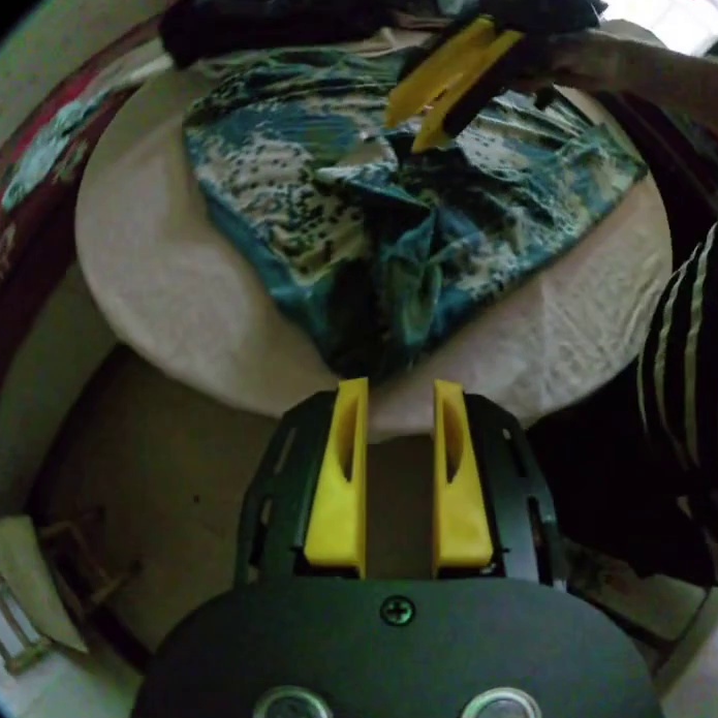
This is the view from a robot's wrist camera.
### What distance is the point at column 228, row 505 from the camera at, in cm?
91.4 centimetres

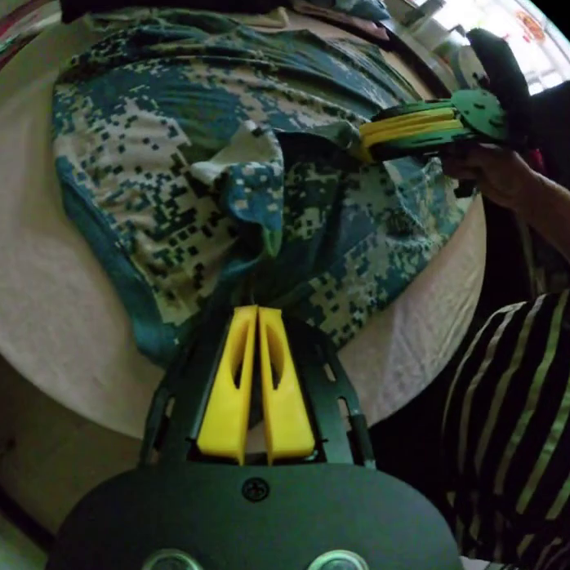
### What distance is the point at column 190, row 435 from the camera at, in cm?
5.5 centimetres

